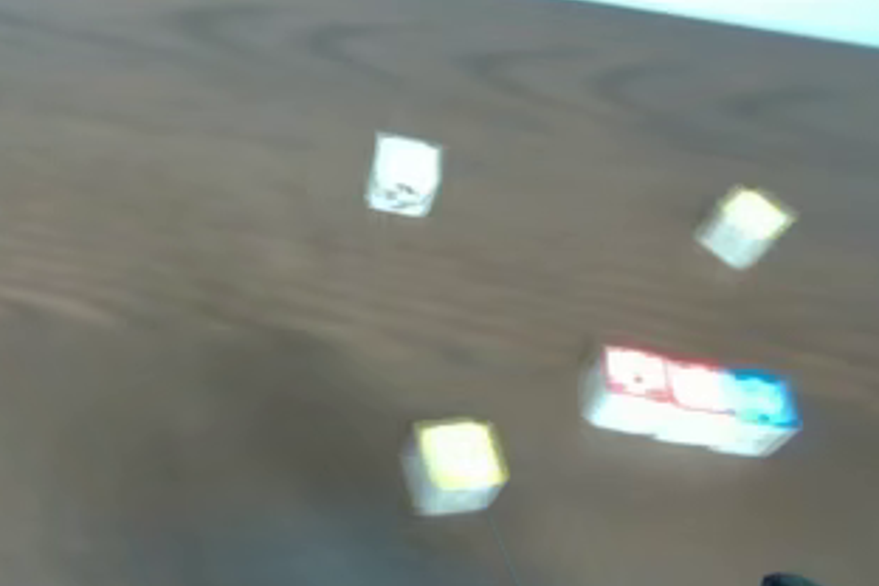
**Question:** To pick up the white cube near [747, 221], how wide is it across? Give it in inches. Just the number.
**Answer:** 2

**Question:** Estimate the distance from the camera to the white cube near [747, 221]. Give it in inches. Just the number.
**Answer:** 21

